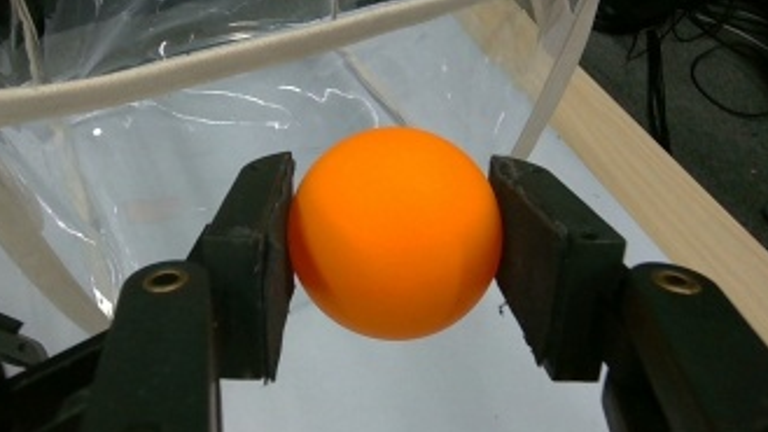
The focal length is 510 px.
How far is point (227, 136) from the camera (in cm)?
38.3
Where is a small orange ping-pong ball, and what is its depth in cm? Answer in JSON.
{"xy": [393, 218], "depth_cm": 8.3}
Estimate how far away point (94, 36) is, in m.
0.324
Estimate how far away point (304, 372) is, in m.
0.293
